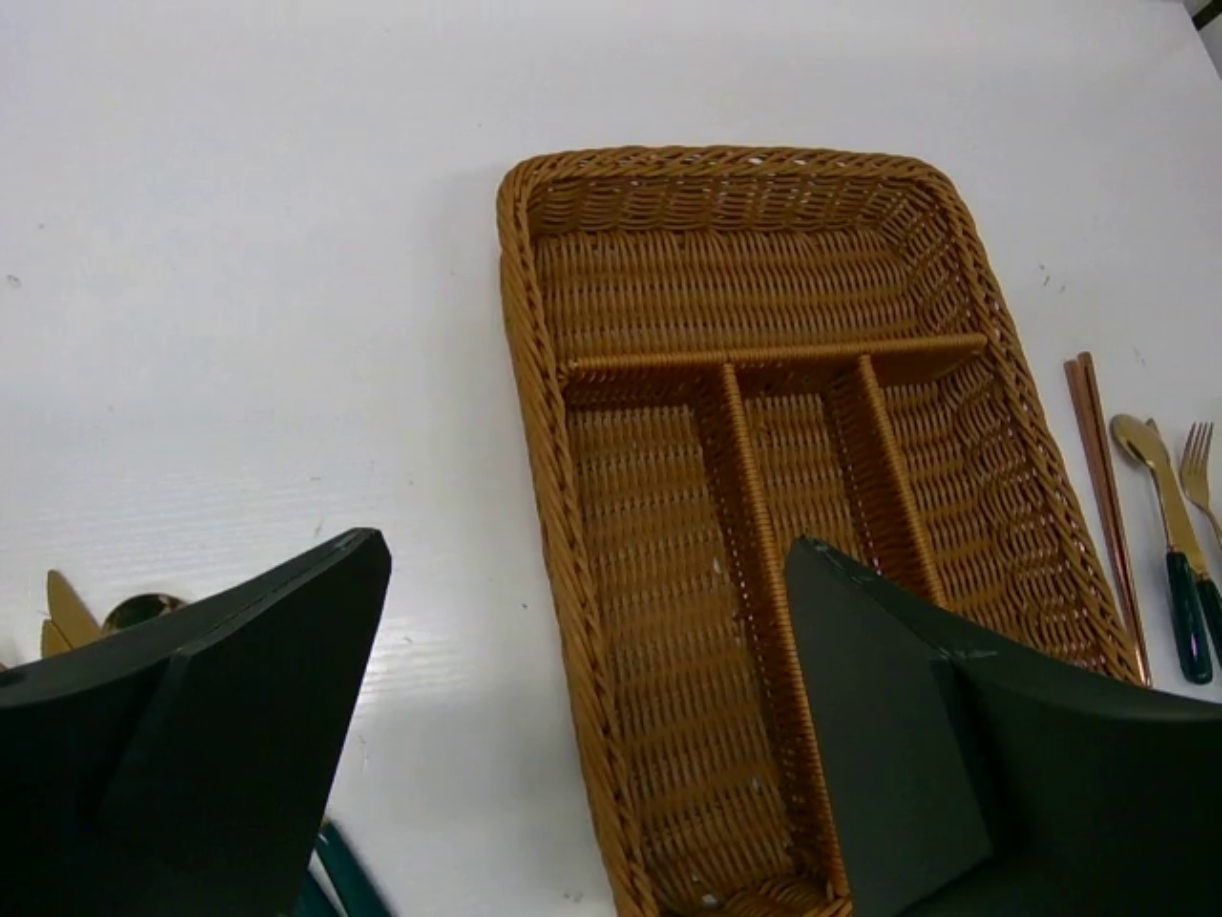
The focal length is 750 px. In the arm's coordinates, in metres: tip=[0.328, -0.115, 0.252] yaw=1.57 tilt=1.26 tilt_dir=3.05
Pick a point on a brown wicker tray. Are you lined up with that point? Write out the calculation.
Brown wicker tray: at (825, 411)
Spot straight below the gripper: (469, 669)
Error right in the picture ≈ 0.201 m
Error up in the picture ≈ 0.155 m
Picture right, in the arm's axes = (cos(yaw), sin(yaw)) = (cos(1.57), sin(1.57)) = (0.001, 1.000)
Picture up, in the arm's axes = (-sin(yaw), cos(yaw)) = (-1.000, 0.001)
Move = error right · picture right + error up · picture up = 0.201 · (0.001, 1.000) + 0.155 · (-1.000, 0.001) = (-0.155, 0.201) m
Goal = tip + move = (0.328, -0.115) + (-0.155, 0.201) = (0.173, 0.086) m
Length of the move = √((-0.155)² + 0.201²) = 0.254 m
Lined up (within 0.02 m)? 0.254 ≥ 0.02, so no
